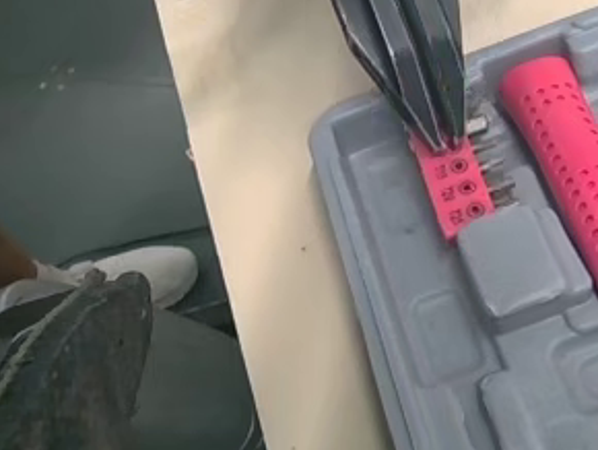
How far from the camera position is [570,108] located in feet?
0.765

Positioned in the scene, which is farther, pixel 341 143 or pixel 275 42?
pixel 275 42

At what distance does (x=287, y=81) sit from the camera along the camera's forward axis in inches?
11.88

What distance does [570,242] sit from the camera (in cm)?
21.7

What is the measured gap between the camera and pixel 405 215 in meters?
0.242

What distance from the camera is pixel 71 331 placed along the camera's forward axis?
7.9 centimetres

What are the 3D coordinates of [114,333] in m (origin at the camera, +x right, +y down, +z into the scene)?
(-0.020, 0.012, 0.092)

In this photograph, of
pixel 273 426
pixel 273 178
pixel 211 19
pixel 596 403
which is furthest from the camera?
pixel 211 19

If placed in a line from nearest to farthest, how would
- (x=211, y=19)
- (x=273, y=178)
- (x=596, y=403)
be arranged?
(x=596, y=403)
(x=273, y=178)
(x=211, y=19)

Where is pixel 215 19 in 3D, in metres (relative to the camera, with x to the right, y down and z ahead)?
(-0.034, -0.084, 0.335)

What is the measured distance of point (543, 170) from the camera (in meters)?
0.234

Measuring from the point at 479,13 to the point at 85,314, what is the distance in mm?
241

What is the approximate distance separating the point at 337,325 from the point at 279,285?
25 mm

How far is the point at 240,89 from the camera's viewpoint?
0.307 m

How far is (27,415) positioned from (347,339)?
0.172m

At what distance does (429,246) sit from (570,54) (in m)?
0.077

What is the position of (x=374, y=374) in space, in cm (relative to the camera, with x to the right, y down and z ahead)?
(2.1, 4.2, 22.6)

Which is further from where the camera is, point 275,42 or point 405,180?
point 275,42

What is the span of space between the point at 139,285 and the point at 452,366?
0.126 meters

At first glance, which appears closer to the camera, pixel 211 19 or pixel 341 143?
pixel 341 143

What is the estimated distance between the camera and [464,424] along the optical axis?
20.1cm

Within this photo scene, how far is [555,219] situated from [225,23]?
171mm

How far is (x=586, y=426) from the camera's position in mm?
193
